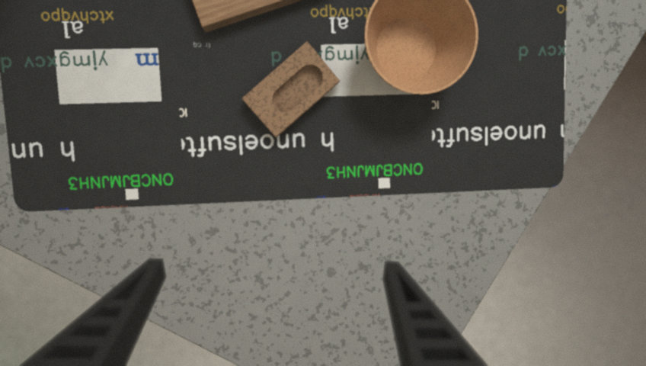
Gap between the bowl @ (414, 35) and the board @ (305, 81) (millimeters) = 28
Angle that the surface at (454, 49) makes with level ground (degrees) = 68
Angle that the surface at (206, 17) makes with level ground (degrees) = 0
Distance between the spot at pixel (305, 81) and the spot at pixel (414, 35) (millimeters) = 97
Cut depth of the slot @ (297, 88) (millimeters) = 8
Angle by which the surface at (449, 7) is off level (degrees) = 71
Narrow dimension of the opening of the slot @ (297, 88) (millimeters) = 20
